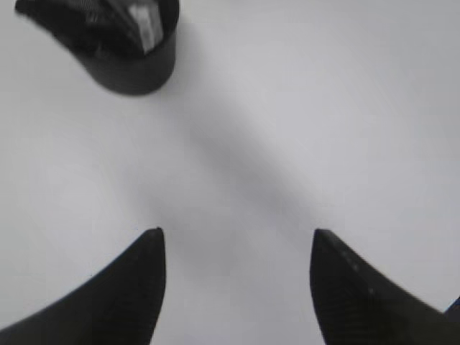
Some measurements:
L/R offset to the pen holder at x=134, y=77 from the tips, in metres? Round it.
0.07 to the left
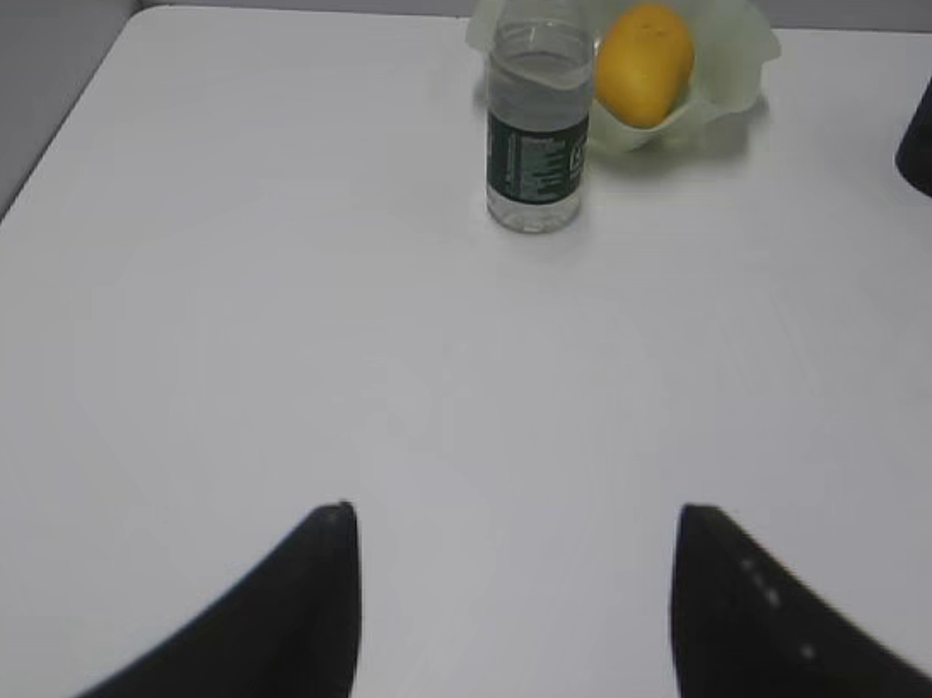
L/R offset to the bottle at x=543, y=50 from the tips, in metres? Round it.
0.02 to the right
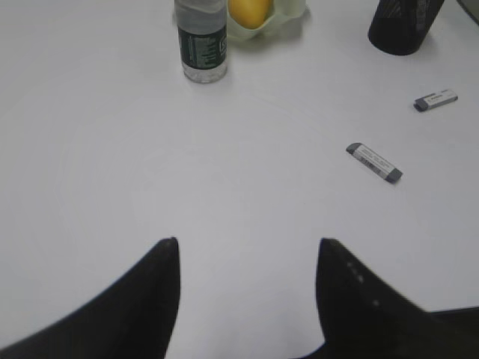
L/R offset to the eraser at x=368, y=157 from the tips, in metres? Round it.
0.14 to the right
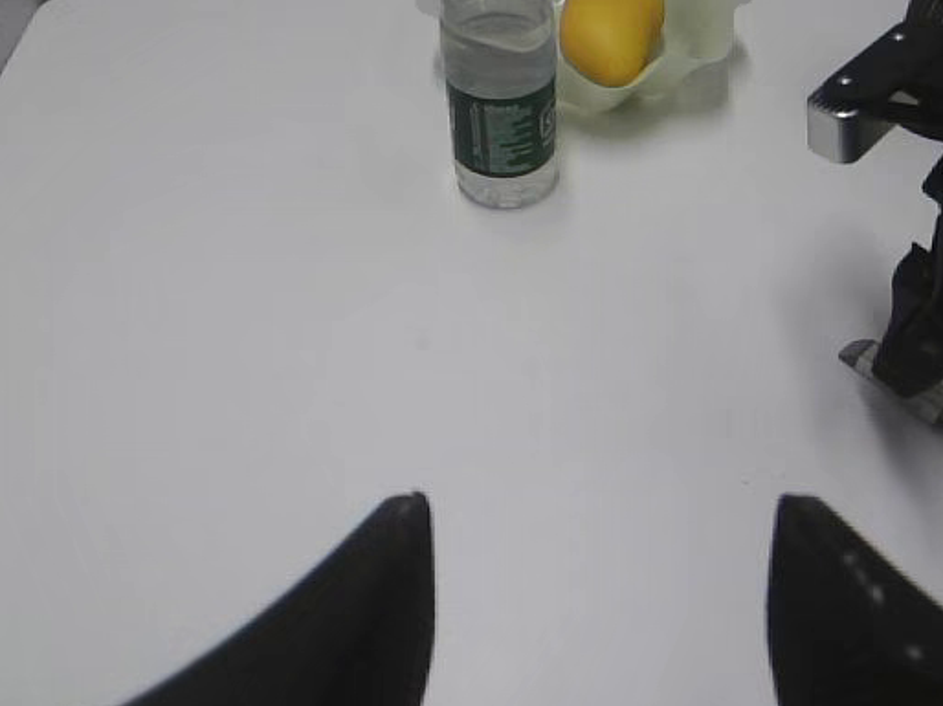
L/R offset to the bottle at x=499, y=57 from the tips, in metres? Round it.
0.04 to the left
